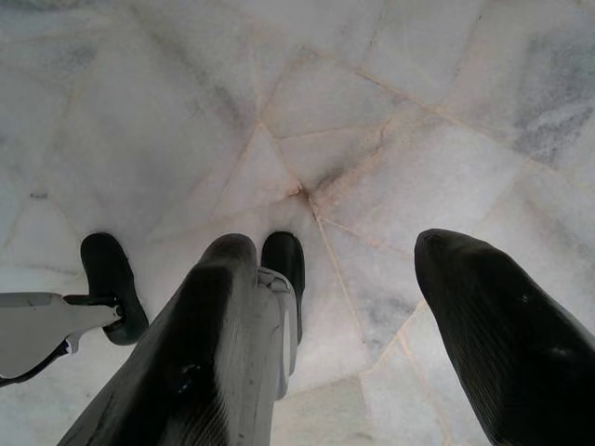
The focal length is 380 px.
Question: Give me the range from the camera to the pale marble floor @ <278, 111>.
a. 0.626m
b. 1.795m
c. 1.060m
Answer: a

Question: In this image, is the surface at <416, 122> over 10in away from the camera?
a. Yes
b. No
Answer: a

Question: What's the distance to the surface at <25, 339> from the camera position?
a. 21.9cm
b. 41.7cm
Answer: b

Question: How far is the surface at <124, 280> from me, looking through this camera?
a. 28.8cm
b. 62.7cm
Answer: b

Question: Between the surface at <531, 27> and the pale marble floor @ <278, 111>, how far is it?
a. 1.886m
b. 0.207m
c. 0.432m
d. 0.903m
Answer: c

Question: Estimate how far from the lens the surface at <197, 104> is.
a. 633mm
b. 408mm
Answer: a

